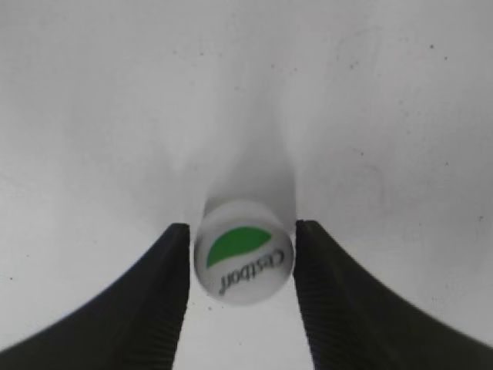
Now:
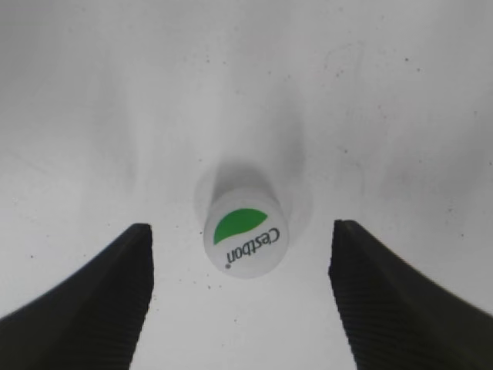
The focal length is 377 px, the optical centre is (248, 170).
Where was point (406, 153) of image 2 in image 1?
[431, 155]
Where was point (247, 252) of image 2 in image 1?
[246, 277]
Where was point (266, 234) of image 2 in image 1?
[269, 256]
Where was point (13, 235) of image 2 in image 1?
out of view
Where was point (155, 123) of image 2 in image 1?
[136, 127]
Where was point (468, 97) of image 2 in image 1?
out of view
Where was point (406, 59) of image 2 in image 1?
[431, 46]
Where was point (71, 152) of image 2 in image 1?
[38, 162]
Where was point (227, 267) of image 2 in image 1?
[221, 293]
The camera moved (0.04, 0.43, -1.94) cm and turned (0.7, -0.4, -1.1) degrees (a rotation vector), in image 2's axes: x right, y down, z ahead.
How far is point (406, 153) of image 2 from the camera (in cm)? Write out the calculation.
Match in image 1: (431, 155)
Lens distortion: small
Without the rotation = (431, 155) rotated by (-0.7, 0.4, 1.1) degrees = (434, 163)
Disparity in x = 434 - 406 = 28 px
Pixels from centre = 434 - 248 = 186 px
Depth = (focal length × move right - pixels from centre × move ahead) / disparity = (377 × 0.04 - 186 × (-1.94)) / 28 = (15.08 - (-360.84)) / 28 = 375.92 / 28 = 13.4 cm
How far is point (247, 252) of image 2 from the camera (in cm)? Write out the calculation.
Match in image 1: (246, 277)
Lens distortion: small
Without the rotation = (246, 277) rotated by (-0.7, 0.4, 1.1) degrees = (247, 282)
Disparity in y = 282 - 252 = 30 px
Pixels from centre = 282 - 170 = 112 px
Depth = (focal length × move down - pixels from centre × move ahead) / disparity = (377 × 0.43 - 112 × (-1.94)) / 30 = (162.11 - (-217.28)) / 30 = 379.39 / 30 = 12.6 cm
